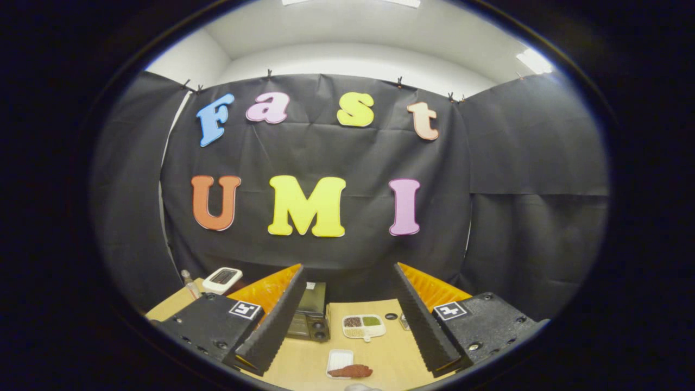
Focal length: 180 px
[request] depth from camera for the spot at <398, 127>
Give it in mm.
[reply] 829 mm
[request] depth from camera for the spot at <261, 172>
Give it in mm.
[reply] 738 mm
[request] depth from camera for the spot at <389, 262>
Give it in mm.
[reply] 783 mm
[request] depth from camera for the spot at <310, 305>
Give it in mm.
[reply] 416 mm
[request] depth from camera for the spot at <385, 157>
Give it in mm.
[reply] 814 mm
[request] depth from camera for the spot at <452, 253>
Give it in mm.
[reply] 805 mm
